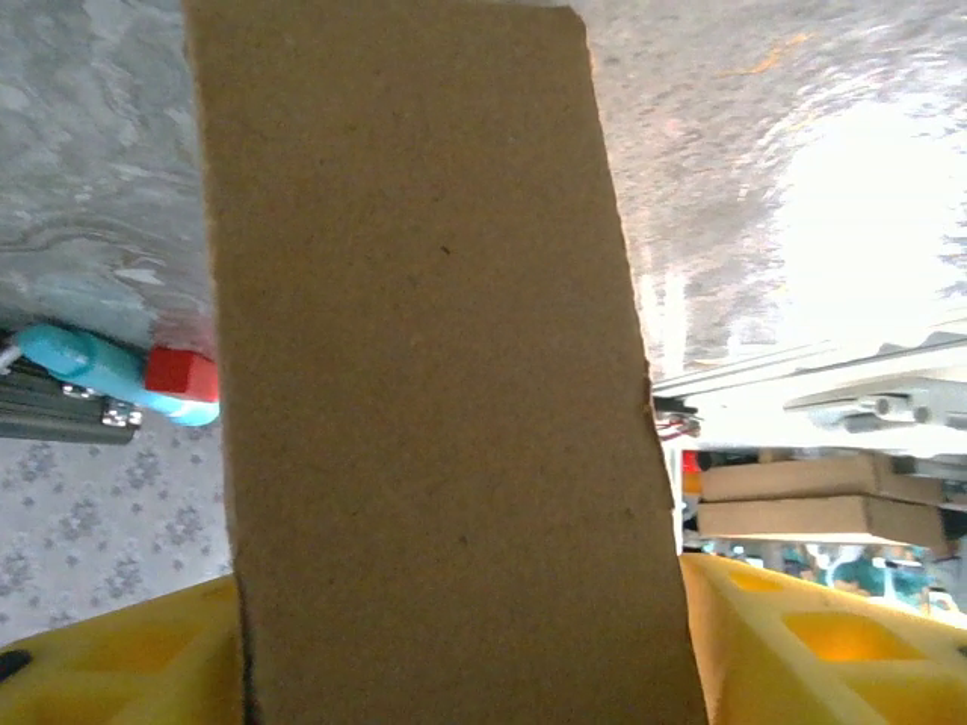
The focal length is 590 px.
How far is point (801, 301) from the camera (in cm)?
21.5
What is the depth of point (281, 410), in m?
0.068
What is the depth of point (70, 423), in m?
0.438
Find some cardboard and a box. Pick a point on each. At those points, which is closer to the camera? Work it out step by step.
Cardboard: at (455, 542), depth ~ 7.1 cm
Box: at (865, 475), depth ~ 74.3 cm
Comparison: 7.1 < 74.3
Closer to the camera: cardboard
